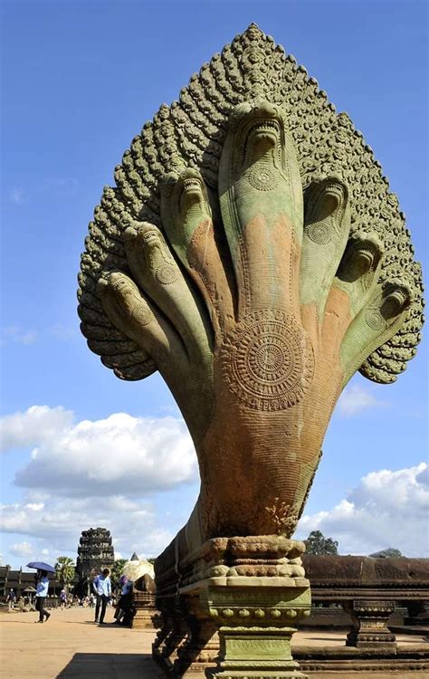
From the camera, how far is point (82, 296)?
14.2ft

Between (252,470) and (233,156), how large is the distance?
1.81m

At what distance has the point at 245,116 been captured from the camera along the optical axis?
388 cm

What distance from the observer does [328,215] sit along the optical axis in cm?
403

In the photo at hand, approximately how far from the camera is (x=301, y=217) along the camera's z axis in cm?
393

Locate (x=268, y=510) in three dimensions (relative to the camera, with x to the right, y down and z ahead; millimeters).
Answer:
(270, 854, 3436)

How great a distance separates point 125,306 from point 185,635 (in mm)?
3096

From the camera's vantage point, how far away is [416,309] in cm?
473

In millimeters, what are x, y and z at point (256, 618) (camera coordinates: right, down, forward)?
(204, 1354, 3326)

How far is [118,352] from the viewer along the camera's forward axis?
4.22 m

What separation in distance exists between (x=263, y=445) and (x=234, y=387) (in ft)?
1.05

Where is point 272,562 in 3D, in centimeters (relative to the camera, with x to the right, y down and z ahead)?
(29, 111, 340)

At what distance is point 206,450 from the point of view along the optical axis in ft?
11.7

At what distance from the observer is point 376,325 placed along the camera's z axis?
4.23m

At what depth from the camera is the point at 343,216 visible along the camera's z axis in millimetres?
4062

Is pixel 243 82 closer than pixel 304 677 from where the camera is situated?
No

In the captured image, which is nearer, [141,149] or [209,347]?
[209,347]

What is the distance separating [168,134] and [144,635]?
896 centimetres

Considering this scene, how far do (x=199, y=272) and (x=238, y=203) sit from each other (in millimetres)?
447

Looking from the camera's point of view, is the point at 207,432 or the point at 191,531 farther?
the point at 191,531

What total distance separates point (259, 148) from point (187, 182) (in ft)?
1.47
